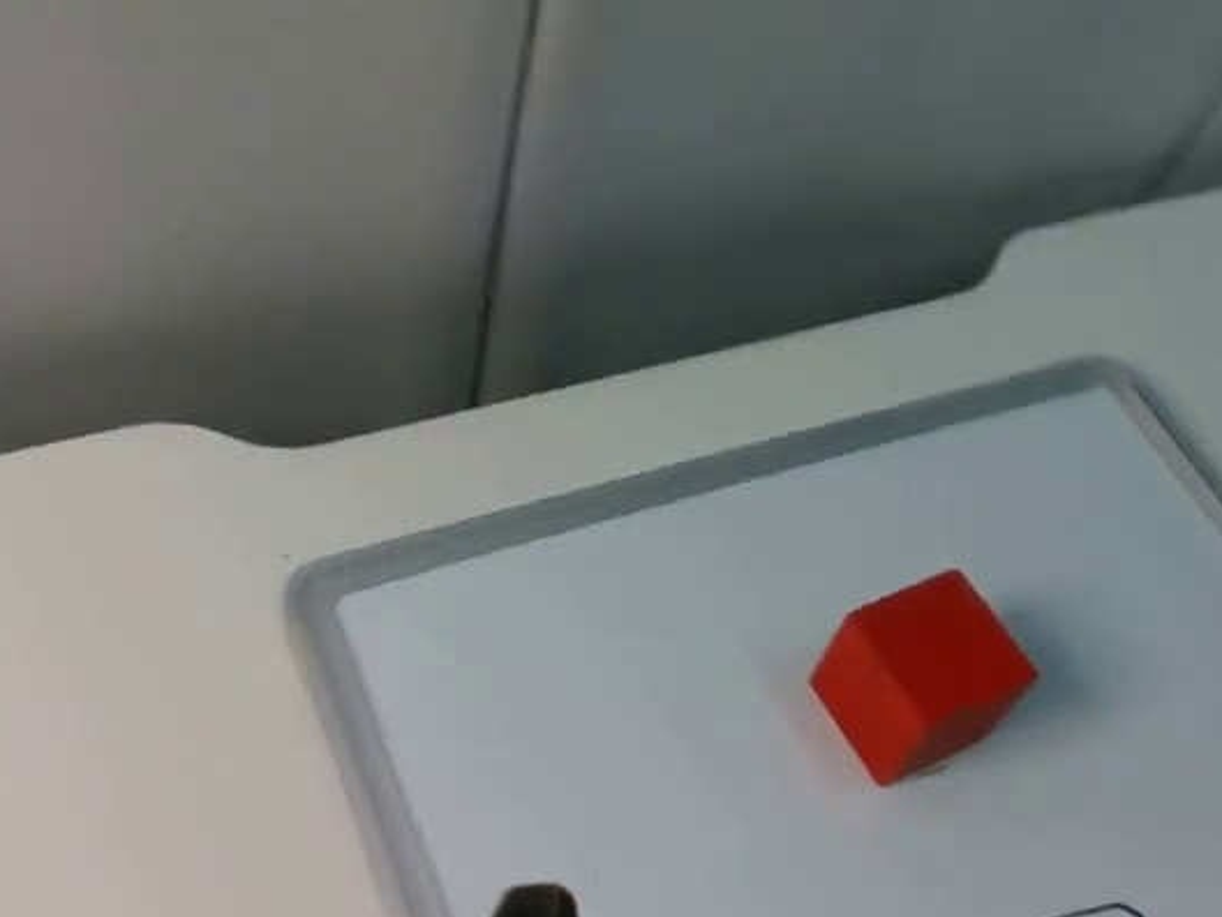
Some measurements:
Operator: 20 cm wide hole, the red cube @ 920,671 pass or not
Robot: Yep
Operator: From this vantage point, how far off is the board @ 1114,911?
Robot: Around 49 cm
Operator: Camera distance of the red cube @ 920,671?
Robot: Around 47 cm
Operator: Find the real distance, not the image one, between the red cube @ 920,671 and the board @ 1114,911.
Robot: Around 11 cm
